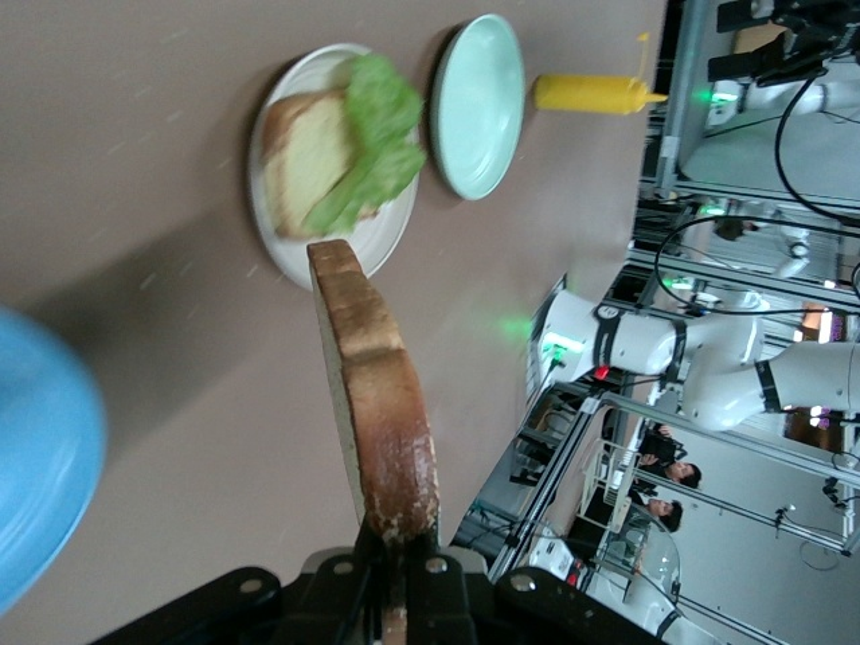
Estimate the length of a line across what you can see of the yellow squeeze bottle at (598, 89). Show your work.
Actual span ≈ 4.8 cm
Opposite edges: (598, 111), (599, 75)
Span in pixels = √((599 − 598)² + (111 − 75)²) = 36 px
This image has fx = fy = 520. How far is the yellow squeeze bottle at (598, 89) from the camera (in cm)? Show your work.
Depth = focal length × actual span ÷ span in pixels = 520 × 4.8 ÷ 36 = 69.3 cm
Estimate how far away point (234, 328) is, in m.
0.42
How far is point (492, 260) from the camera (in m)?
0.81
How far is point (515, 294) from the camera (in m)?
0.92
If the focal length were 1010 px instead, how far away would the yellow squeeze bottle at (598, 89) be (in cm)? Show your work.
Depth = focal length × actual span ÷ span in pixels = 1010 × 4.8 ÷ 36 = 134.7 cm
